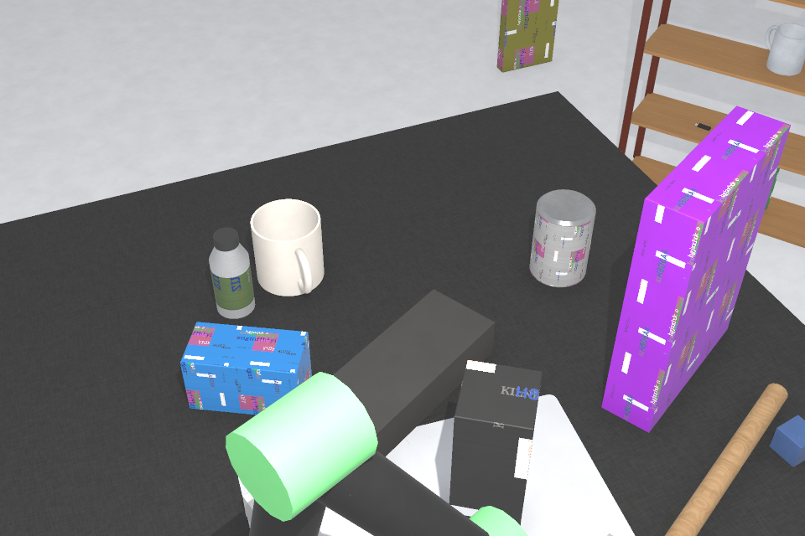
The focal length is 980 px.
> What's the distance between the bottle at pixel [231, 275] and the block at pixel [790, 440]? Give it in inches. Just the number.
26.0
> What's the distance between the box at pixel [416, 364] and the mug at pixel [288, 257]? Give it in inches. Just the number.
9.2
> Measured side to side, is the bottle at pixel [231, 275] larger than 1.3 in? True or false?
True
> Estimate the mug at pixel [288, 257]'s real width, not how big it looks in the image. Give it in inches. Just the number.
3.4
